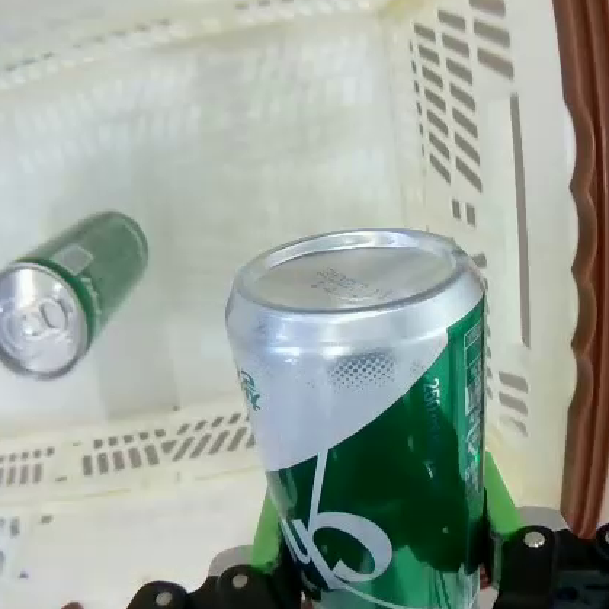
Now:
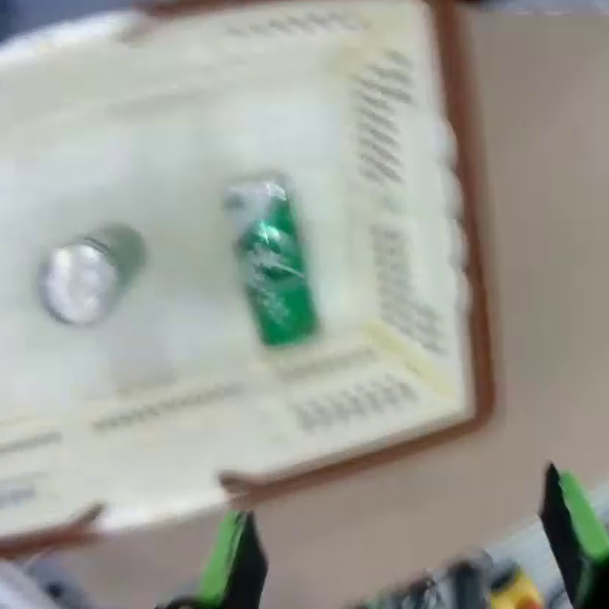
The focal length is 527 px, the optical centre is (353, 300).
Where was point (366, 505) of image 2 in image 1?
hidden
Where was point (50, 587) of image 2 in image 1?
hidden
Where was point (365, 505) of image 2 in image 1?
hidden
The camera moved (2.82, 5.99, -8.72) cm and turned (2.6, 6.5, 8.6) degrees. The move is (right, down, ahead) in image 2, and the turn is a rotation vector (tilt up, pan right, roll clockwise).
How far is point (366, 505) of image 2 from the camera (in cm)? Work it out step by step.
Match in image 1: hidden, so can't triangulate
Depth ≈ 56.4 cm
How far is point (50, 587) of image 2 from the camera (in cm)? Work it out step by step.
Match in image 1: hidden, so can't triangulate
Depth ≈ 43.7 cm
